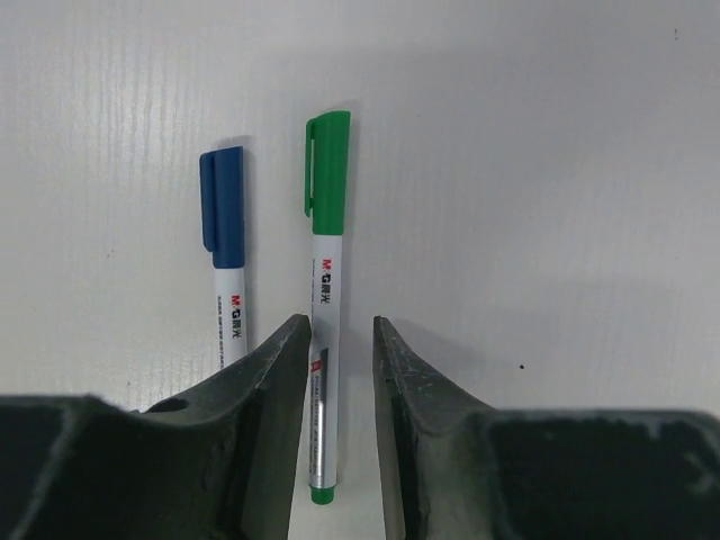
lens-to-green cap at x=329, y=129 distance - 14.8cm.
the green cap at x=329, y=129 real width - 1.4cm.
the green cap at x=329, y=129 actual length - 4.1cm.
